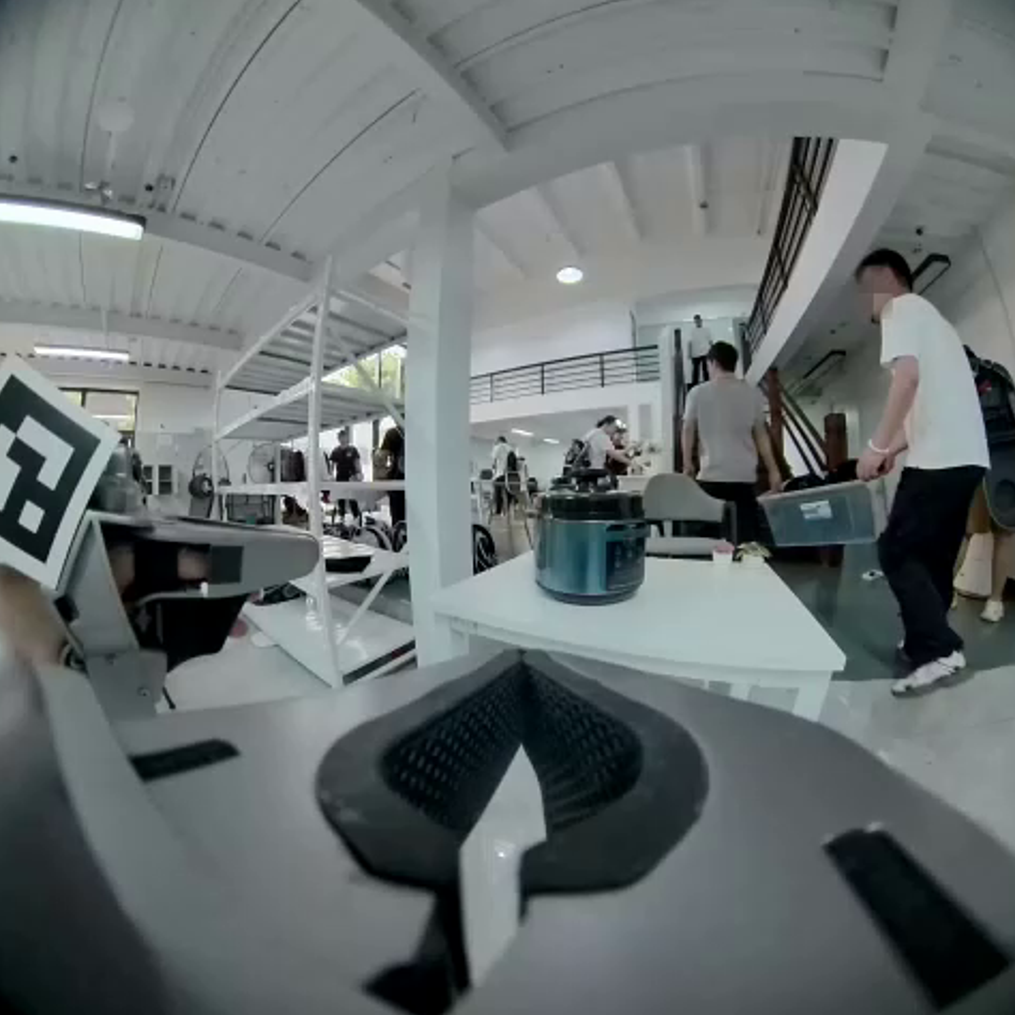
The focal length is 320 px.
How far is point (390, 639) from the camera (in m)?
1.583
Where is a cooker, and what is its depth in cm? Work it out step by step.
Position in the image: (585, 542)
Edges: (584, 602), (596, 489)
Apparent size = sqrt((596 - 584)^2 + (602 - 489)^2) = 114 px
Real size: about 22.6 cm
Distance from the camera = focal length * real size / apparent size = 320 * 22.6 / 114 = 63.4 cm
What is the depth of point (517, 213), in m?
4.721
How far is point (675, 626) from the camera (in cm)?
52.2
